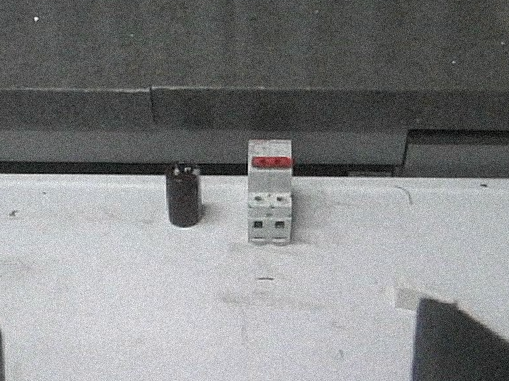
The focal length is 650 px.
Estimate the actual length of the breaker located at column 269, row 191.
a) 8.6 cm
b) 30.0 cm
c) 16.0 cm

a) 8.6 cm

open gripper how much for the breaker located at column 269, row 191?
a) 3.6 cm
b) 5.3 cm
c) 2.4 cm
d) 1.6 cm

a) 3.6 cm

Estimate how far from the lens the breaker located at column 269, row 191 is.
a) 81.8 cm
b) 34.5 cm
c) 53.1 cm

c) 53.1 cm

